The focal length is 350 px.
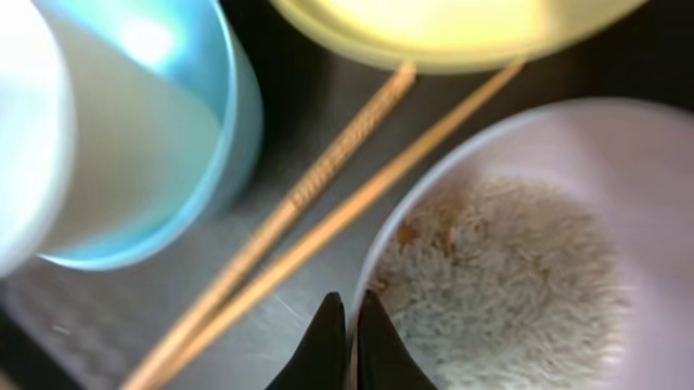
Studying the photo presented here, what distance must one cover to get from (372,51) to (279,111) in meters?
0.049

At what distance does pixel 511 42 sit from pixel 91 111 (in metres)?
0.138

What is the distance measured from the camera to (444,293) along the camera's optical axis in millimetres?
122

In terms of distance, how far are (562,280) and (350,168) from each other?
0.090 meters

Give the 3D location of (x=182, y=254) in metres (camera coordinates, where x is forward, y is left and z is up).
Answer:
(0.169, 0.078, -0.029)

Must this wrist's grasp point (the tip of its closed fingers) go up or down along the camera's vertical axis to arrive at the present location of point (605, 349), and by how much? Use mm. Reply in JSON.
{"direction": "down", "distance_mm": 20}

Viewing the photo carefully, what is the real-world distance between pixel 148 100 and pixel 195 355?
12.2 centimetres

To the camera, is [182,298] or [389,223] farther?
[182,298]

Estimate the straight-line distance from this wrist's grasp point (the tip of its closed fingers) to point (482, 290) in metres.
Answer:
0.056

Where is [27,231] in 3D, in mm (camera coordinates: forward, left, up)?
(81, 74, -9)

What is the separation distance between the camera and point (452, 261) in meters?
0.123

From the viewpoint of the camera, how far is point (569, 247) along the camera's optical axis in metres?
0.122

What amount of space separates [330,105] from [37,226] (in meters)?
0.109

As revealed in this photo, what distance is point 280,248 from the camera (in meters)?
0.159

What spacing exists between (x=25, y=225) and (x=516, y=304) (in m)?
0.145

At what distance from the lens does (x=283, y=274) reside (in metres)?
0.157

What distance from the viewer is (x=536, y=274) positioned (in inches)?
4.87

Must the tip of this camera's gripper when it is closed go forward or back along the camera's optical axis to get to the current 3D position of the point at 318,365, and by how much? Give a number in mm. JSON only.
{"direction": "back", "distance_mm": 33}

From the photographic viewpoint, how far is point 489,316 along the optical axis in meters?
0.123

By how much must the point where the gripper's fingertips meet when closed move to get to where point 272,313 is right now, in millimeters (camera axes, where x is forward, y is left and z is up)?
(64, 32, -20)

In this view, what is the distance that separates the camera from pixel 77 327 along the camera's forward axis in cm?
18.2

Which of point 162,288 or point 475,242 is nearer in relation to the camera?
point 475,242

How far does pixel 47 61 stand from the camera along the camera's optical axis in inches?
3.14

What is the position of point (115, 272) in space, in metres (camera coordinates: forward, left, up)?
(0.177, 0.116, -0.040)
